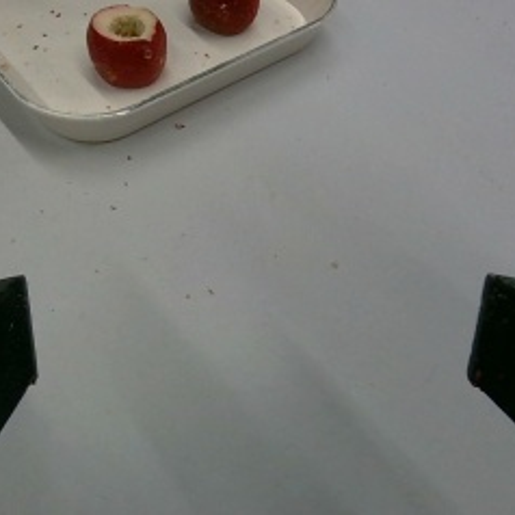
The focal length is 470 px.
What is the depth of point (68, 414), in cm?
12.6
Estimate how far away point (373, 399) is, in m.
0.14
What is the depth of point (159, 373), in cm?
13.4
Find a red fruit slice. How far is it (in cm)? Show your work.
Pixel: (126, 33)
Endpoints: (87, 46), (165, 46)
Apparent span = 165 - 87 = 78 px
Actual span ~ 2.9 cm
Depth = focal length * actual span / apparent span = 470 * 2.9 / 78 = 17.5 cm
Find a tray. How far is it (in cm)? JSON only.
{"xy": [24, 33], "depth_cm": 19.9}
